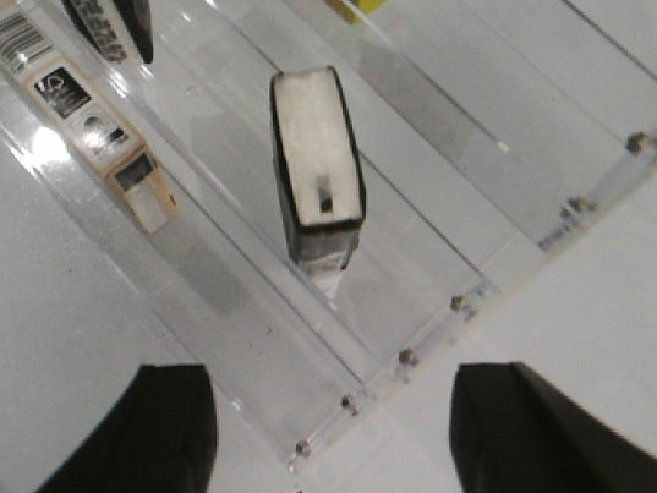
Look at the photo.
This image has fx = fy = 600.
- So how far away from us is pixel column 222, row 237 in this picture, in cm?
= 33.8
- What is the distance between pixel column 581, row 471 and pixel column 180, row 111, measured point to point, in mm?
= 320
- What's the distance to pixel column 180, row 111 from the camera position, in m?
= 0.356
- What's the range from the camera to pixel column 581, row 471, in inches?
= 3.2
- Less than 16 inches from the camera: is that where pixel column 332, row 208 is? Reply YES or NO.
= YES
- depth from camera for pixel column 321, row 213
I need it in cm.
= 18.8
